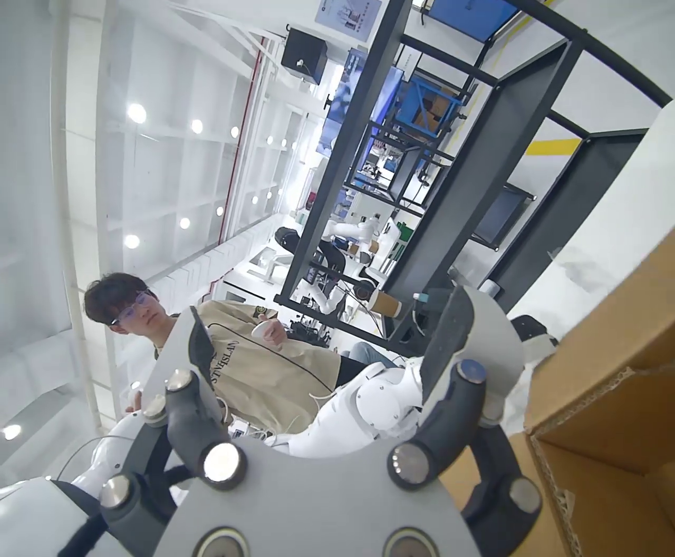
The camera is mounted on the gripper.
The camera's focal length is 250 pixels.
* **the spot at (88, 269) observed depth:** 327 centimeters.
* **the spot at (371, 232) observed depth:** 160 centimeters.
* **the spot at (166, 402) observed depth:** 7 centimeters.
